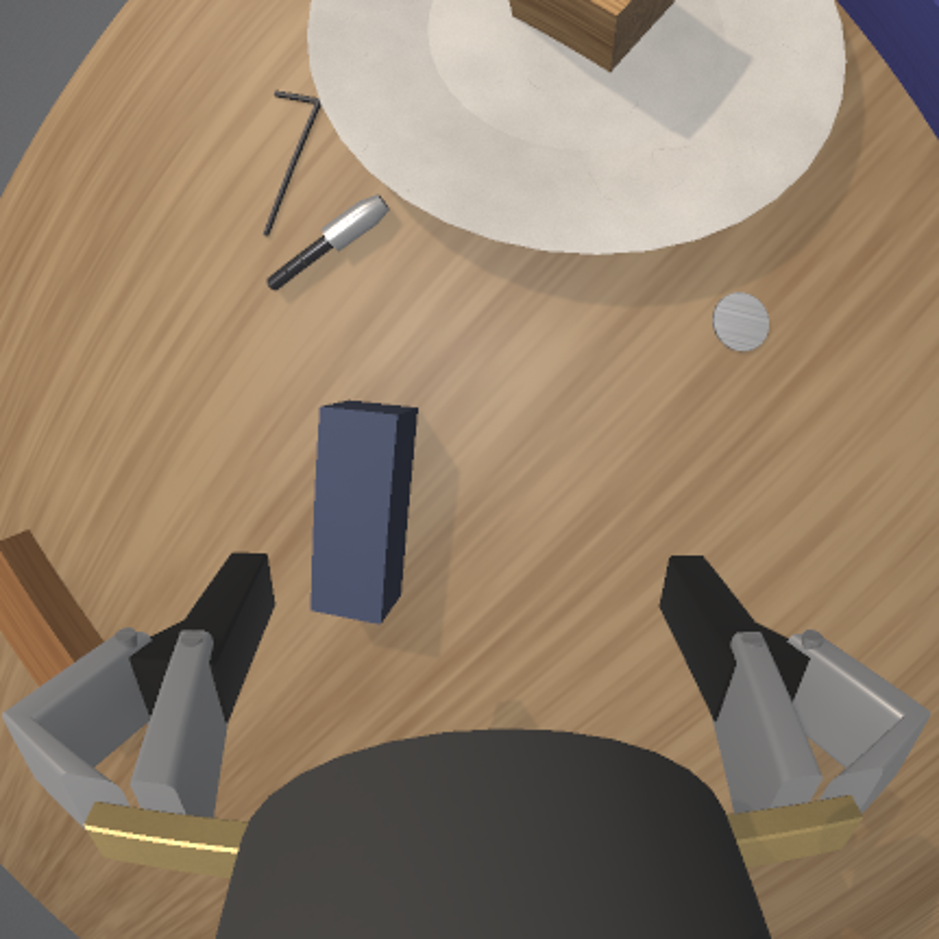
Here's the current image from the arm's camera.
To center on the plate @ (569, 120), the arm must translate right.
From the viewpoint of this photo, the plate @ (569, 120) is 18.6 cm away.
The block @ (929, 49) sits 12.6 cm from the camera.
